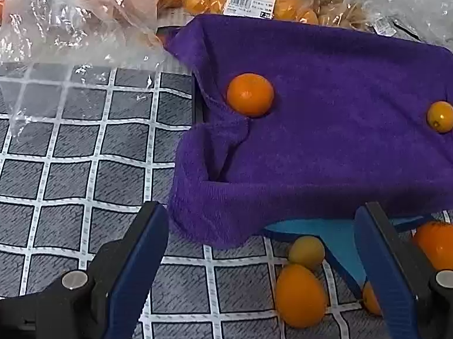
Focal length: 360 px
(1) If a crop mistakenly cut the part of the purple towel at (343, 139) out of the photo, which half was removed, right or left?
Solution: Right
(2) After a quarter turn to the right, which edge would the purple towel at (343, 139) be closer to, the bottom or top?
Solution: Bottom
